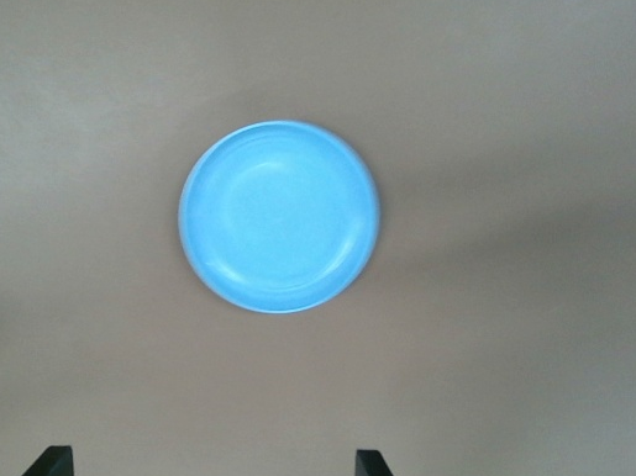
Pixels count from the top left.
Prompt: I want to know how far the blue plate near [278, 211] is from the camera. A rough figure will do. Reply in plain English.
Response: The distance between the lens and the blue plate near [278, 211] is 51 cm.

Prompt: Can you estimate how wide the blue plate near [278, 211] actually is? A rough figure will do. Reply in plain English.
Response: The span of the blue plate near [278, 211] from edge to edge is 21 cm.

